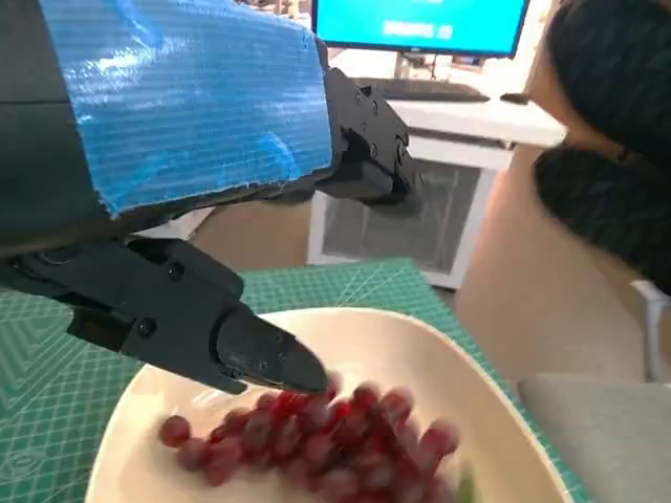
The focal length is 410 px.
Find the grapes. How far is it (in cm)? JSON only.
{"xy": [316, 440], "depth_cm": 22.0}
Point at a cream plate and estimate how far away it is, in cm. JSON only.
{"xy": [494, 399], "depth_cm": 26.0}
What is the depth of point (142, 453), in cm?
22.3
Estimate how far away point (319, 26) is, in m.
1.144
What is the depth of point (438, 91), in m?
1.215
